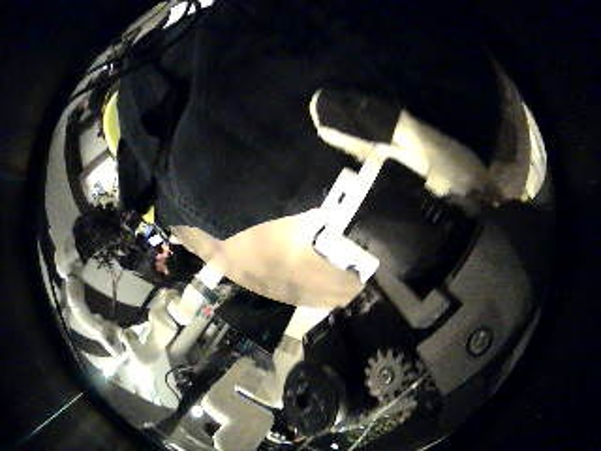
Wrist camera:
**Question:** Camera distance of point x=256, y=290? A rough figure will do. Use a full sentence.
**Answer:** Point x=256, y=290 sits 13 in from the camera.

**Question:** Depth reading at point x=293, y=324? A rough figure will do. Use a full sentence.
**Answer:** The depth of point x=293, y=324 is 13 in.

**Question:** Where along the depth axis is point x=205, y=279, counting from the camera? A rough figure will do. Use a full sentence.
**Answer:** The estimated depth of point x=205, y=279 from the camera is 20 in.

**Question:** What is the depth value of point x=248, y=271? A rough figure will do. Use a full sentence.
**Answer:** Point x=248, y=271 has a depth from the camera of 10 in.

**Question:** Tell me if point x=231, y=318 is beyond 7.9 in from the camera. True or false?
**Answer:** True

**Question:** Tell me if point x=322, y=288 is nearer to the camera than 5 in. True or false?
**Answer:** False

